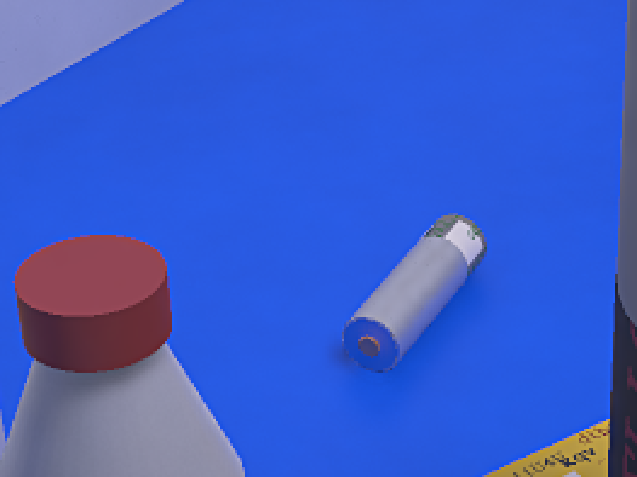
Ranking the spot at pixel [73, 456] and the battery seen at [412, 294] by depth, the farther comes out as the battery seen at [412, 294].
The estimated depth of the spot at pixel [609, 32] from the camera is 88 centimetres.
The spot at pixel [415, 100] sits 83 centimetres from the camera.
